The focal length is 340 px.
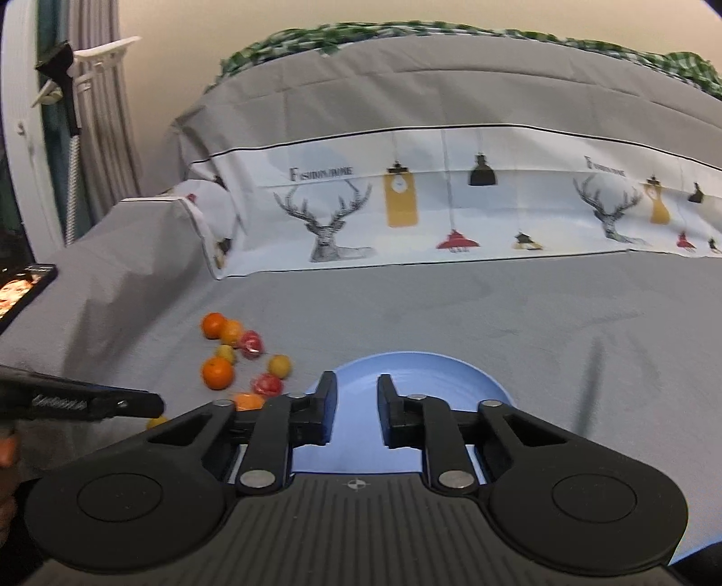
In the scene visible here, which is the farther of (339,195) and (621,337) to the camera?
(339,195)

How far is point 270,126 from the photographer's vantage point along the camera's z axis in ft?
2.068

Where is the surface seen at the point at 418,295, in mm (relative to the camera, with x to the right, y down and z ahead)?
(87, -10, 485)

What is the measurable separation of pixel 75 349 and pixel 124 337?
102 millimetres

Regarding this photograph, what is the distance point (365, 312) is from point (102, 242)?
1.299 feet

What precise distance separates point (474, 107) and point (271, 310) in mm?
534

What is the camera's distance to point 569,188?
568 mm

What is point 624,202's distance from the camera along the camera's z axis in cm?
54.2

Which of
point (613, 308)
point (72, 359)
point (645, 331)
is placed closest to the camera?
point (72, 359)

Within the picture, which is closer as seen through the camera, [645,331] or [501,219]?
[645,331]

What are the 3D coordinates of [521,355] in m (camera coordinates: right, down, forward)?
(0.186, 0.060, 0.352)

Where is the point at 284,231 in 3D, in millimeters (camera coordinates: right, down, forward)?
(-153, -147, 678)

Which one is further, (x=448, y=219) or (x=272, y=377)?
(x=448, y=219)

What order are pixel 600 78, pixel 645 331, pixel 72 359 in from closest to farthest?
pixel 72 359 → pixel 645 331 → pixel 600 78

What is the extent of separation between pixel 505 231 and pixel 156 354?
0.646 meters

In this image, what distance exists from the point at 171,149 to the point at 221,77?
0.235m

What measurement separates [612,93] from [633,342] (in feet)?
1.902

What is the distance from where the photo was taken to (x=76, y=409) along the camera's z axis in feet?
0.431

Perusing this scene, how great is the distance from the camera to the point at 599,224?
58.4 centimetres

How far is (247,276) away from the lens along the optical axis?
0.600 meters

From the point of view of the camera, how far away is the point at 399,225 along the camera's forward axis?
0.664m

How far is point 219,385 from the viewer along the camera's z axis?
13.80 inches

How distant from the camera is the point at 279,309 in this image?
1.629 ft
